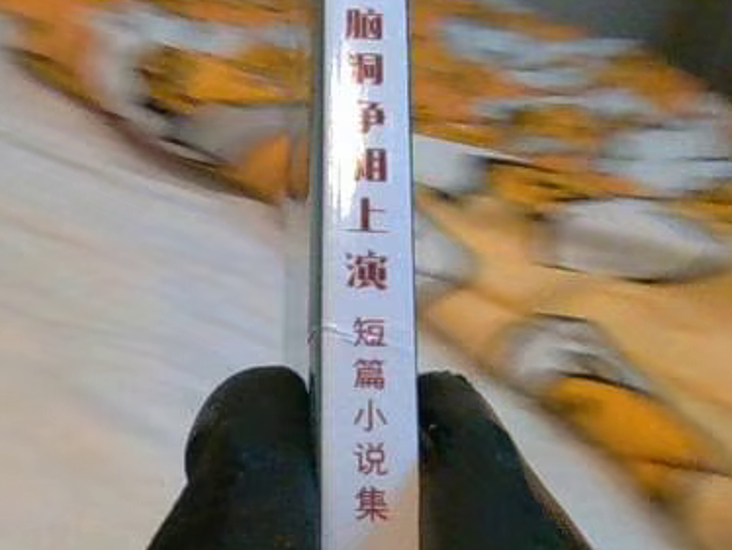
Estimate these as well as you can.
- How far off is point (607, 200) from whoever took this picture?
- About 59.6 cm
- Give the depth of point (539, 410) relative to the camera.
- About 46.9 cm
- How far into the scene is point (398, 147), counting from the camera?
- About 9.1 cm
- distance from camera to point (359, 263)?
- About 8.3 cm
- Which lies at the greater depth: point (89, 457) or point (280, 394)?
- Point (89, 457)
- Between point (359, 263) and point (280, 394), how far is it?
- About 1.7 cm
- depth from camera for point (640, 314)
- About 51.9 cm
